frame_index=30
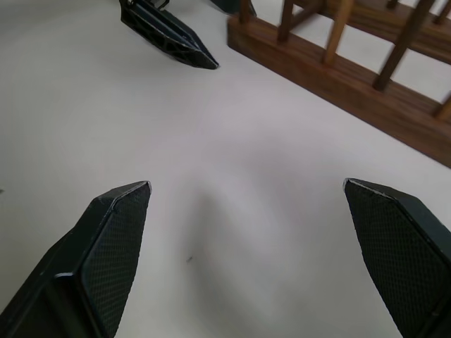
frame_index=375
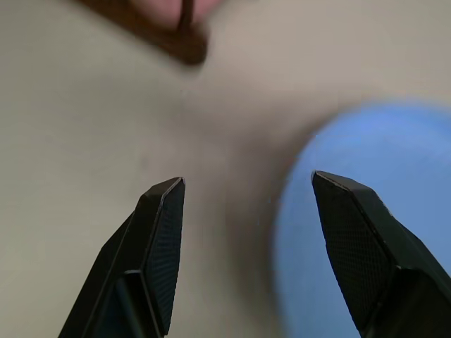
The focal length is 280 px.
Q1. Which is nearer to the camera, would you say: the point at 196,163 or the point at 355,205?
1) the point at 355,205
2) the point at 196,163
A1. 1

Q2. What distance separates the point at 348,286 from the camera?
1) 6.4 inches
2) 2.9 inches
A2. 2

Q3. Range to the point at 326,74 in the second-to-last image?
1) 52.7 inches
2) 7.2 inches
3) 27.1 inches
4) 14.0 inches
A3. 2

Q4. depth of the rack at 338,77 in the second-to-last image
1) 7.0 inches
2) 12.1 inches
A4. 1

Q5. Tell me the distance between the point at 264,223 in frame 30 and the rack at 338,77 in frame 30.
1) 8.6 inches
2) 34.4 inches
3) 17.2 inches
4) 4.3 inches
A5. 4

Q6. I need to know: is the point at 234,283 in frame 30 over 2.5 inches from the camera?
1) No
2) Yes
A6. 2

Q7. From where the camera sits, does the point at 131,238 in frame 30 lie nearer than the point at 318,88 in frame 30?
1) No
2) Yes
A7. 2

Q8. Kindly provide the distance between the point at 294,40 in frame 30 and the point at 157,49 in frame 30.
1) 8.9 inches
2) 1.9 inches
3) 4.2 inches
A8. 3

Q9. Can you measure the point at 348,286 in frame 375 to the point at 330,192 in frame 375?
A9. 1.1 inches

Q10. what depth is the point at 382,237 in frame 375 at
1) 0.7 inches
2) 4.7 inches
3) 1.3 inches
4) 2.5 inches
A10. 4

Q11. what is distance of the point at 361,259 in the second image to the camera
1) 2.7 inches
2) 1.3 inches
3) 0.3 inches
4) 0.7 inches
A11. 1

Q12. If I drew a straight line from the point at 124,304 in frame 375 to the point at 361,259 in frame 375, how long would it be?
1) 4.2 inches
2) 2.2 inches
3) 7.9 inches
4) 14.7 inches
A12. 2

